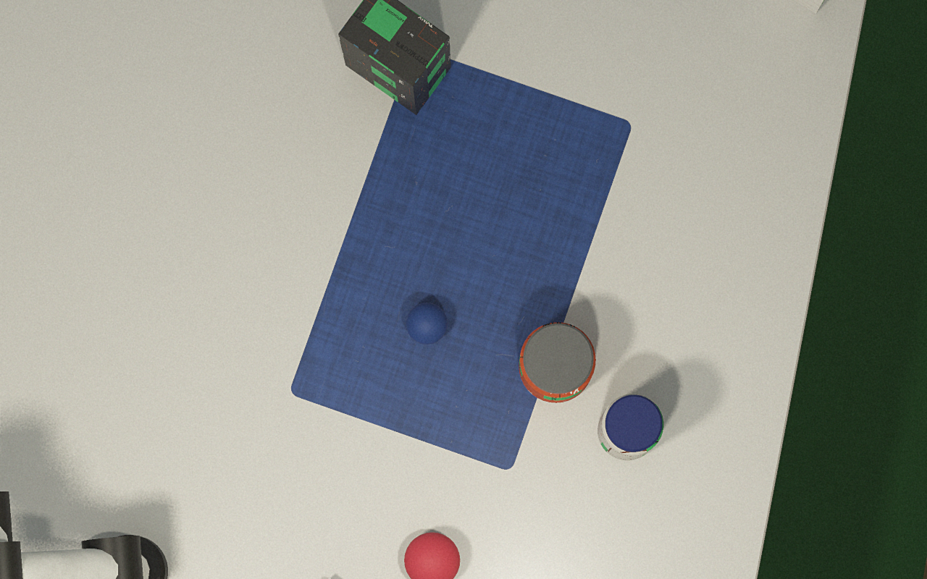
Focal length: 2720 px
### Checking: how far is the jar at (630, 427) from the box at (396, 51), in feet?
Approximately 1.4 feet

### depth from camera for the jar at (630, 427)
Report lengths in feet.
Approximately 8.7 feet

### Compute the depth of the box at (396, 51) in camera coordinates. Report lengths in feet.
Approximately 8.8 feet

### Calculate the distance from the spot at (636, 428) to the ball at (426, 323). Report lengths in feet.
Approximately 0.8 feet

